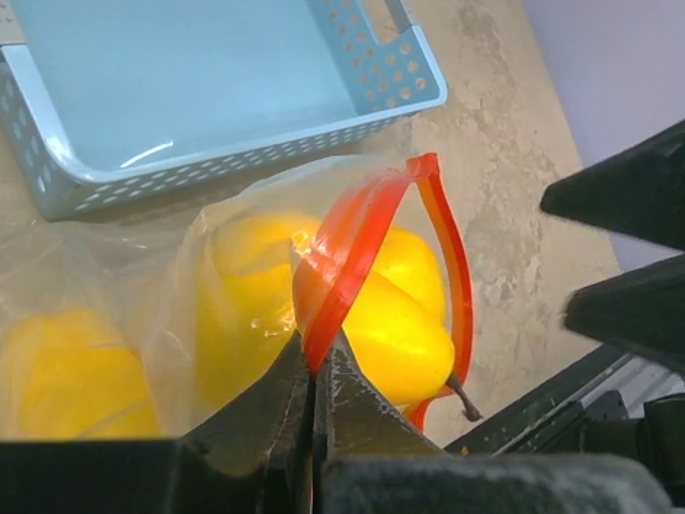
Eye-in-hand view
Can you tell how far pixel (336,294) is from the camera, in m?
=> Roughly 0.118 m from the viewpoint.
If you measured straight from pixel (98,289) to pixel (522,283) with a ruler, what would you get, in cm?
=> 41.7 cm or so.
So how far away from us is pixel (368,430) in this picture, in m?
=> 0.081 m.
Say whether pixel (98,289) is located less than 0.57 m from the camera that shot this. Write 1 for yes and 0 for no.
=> 1
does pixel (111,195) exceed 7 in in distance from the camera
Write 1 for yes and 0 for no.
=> 1
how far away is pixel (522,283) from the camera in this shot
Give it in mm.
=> Close to 577 mm.
